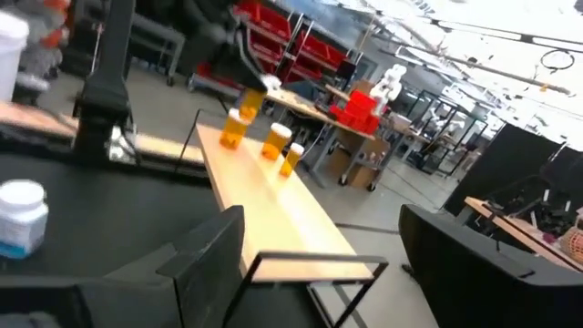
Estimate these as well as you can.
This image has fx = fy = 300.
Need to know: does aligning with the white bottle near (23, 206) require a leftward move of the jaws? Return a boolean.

True

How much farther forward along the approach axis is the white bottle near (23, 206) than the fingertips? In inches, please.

~8.0 in.

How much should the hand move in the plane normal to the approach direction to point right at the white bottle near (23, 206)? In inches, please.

Left by 12.8 in; down by 4.2 in.

